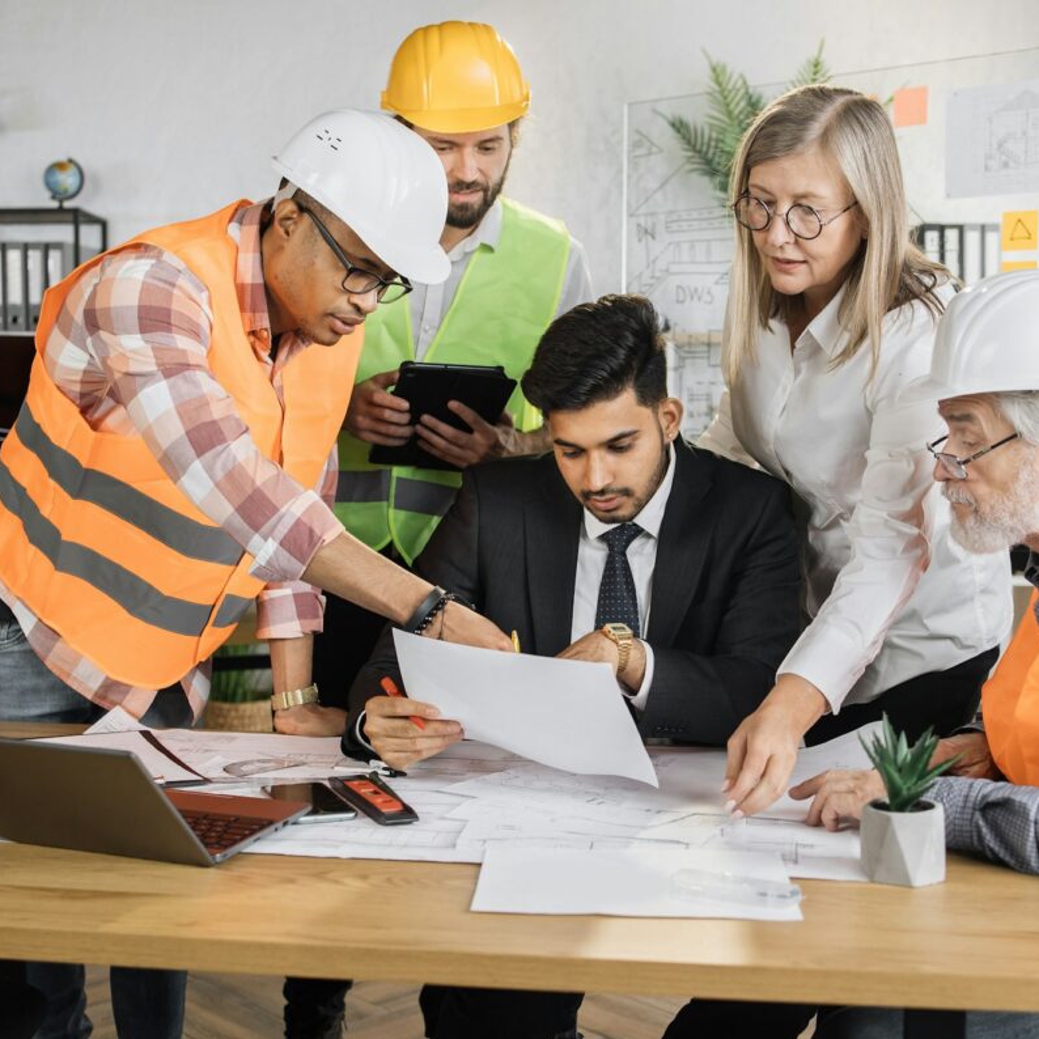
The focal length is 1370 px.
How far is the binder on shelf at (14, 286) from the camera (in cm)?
500.4
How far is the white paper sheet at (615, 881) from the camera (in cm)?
125.9
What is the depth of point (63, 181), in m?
5.020
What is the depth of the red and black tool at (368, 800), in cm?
151.4
